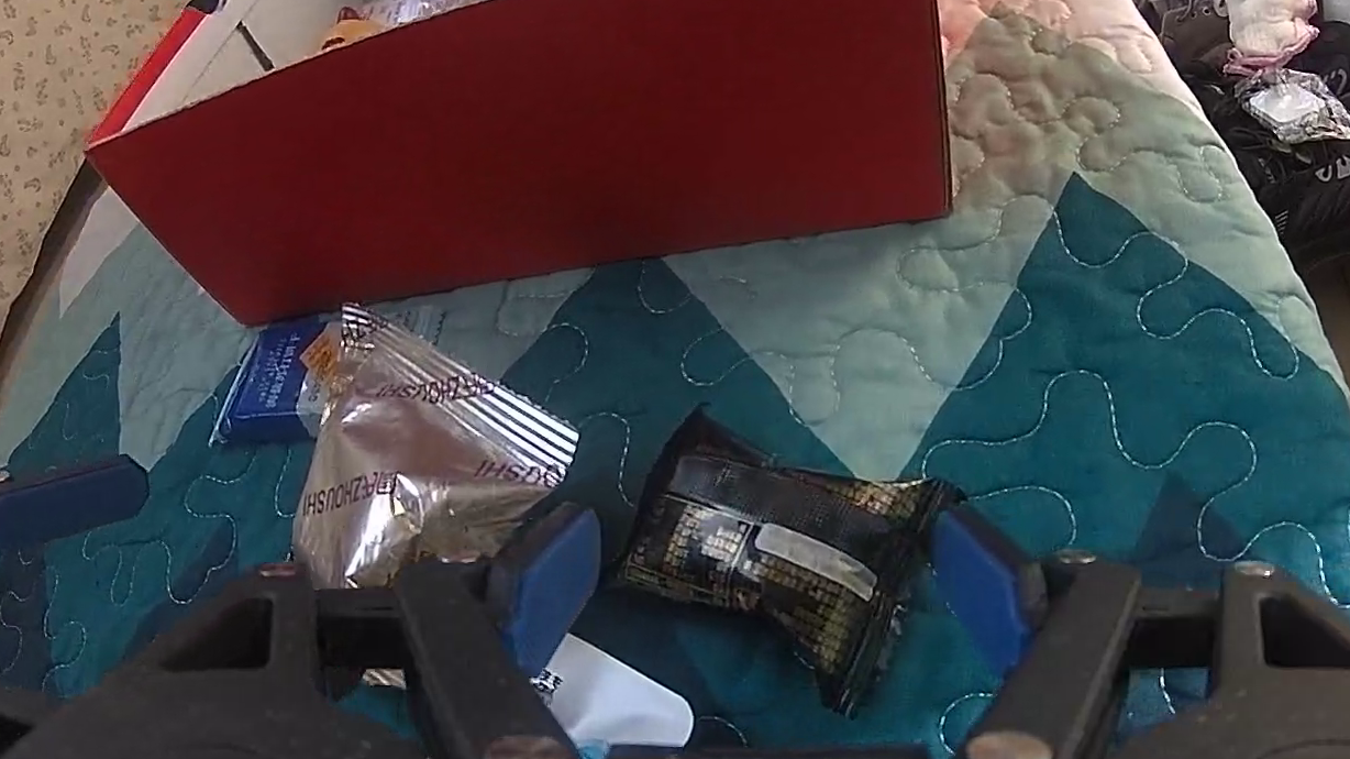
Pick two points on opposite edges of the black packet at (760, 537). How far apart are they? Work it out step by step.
Real size ≈ 6.4 cm
Endpoints: (645, 485), (902, 602)
Apparent size = √((902 − 645)² + (602 − 485)²) = 282 px
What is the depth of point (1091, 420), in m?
0.200
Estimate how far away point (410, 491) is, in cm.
16.7
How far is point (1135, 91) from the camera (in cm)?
26.4
